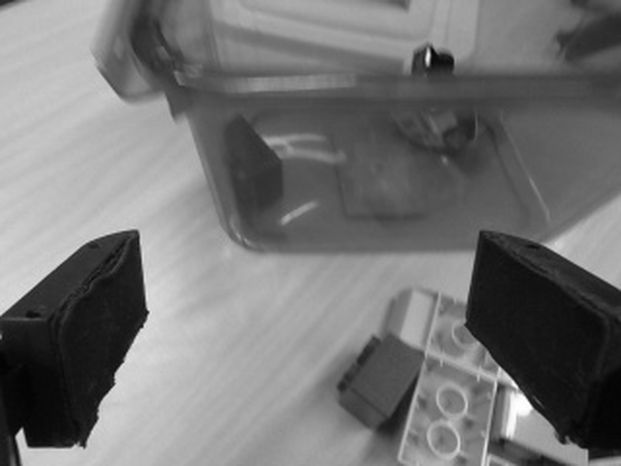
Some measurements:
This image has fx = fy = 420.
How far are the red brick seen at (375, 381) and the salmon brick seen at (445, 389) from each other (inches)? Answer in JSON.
{"result_in": 1.4}
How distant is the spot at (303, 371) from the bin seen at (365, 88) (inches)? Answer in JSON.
{"result_in": 5.5}
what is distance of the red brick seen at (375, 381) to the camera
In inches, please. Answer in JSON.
{"result_in": 6.9}
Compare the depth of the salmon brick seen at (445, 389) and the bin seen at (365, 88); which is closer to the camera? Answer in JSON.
{"result": "bin"}
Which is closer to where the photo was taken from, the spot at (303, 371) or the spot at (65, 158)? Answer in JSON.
{"result": "spot at (303, 371)"}
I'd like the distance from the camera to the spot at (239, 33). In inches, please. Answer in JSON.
{"result_in": 13.6}
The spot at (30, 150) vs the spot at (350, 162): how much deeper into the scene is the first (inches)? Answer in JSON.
{"result_in": 4.0}
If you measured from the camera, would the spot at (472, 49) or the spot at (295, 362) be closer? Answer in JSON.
{"result": "spot at (295, 362)"}
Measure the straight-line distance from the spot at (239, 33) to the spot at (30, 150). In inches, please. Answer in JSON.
{"result_in": 7.4}
